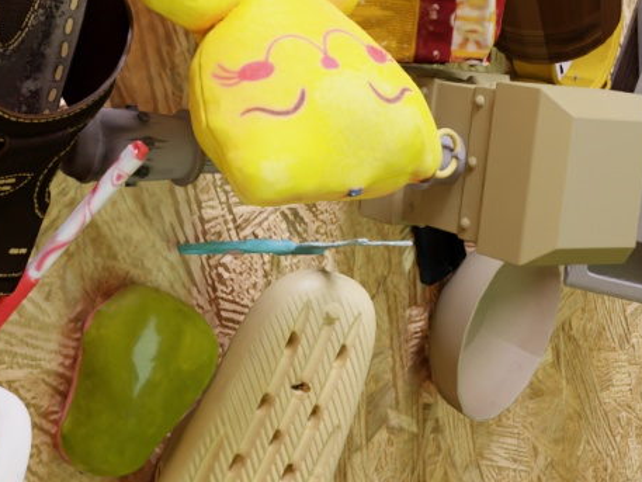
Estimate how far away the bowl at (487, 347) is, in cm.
101.7
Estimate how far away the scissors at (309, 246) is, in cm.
76.7
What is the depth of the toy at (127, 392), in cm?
70.9
